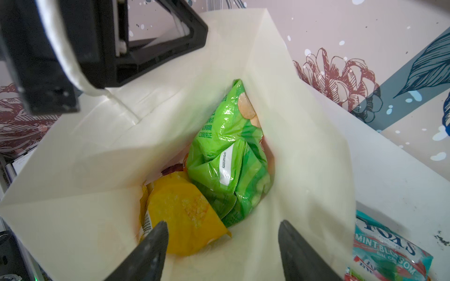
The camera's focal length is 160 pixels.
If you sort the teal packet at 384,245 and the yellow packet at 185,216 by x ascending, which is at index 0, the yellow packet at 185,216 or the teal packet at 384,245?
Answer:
The yellow packet.
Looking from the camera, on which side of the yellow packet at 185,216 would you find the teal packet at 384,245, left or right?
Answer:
Right.
